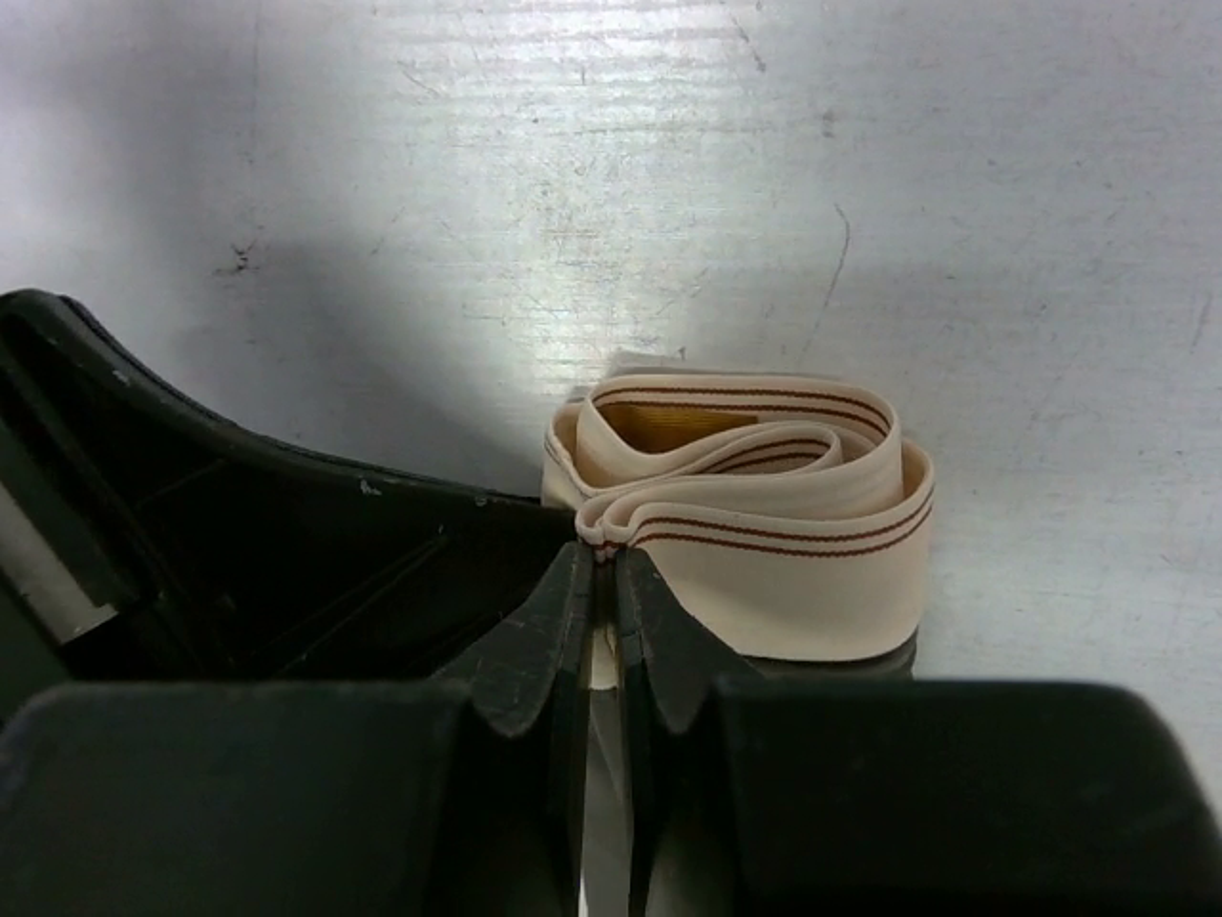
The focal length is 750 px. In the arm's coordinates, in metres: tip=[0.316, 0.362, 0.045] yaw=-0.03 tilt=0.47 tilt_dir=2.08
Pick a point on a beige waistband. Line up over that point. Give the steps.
Beige waistband: pixel (774, 495)
Spot straight below the gripper: (596, 541)
Offset right in the image ≈ 0.034 m
Offset up in the image ≈ 0.011 m
Image right, in the arm's axes = (cos(yaw), sin(yaw)) = (cos(-0.03), sin(-0.03)) = (1.000, -0.030)
Image up, in the arm's axes = (-sin(yaw), cos(yaw)) = (0.030, 1.000)
Move = offset right * image right + offset up * image up = 0.034 * (1.000, -0.030) + 0.011 * (0.030, 1.000) = (0.034, 0.010) m
New position = tip + move = (0.316, 0.362) + (0.034, 0.010) = (0.350, 0.372) m
Length of the move = sqrt(0.034^2 + 0.010^2) = 0.035 m
Lined up to begin with (within 0.02 m)? 0.035 >= 0.02, so no
